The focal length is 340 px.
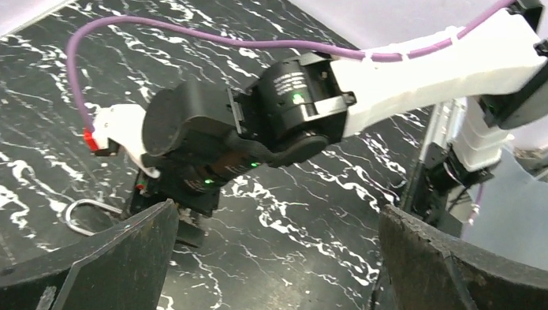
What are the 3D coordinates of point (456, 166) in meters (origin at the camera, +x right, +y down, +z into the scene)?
(0.335, 0.022, 0.616)

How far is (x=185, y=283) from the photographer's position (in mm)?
446

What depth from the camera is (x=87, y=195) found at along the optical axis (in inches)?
18.16

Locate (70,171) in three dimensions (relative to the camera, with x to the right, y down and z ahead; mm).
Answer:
(-280, 23, 470)

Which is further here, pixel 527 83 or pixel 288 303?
pixel 288 303

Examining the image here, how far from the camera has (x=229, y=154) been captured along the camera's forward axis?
1.016ft

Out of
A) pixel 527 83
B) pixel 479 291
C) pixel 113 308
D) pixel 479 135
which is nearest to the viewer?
pixel 479 291

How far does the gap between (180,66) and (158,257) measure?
1.810 feet

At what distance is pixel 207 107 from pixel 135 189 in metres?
0.138

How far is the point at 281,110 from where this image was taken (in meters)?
0.283

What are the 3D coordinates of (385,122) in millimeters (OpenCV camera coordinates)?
(244, -70, 743)

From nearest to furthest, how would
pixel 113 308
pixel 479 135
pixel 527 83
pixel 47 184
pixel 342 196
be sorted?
pixel 113 308 → pixel 527 83 → pixel 47 184 → pixel 479 135 → pixel 342 196

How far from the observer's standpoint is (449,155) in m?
0.621

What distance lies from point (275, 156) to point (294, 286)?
10.76 inches

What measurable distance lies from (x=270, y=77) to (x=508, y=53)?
0.209 m

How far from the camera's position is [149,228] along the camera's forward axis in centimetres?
12.0

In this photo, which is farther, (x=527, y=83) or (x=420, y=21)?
(x=420, y=21)

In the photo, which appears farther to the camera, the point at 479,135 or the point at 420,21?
the point at 420,21

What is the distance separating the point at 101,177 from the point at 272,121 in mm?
312

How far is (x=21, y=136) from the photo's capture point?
1.548ft

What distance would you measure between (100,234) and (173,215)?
0.152 ft

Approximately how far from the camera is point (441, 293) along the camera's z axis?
90 mm

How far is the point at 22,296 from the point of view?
0.061 meters
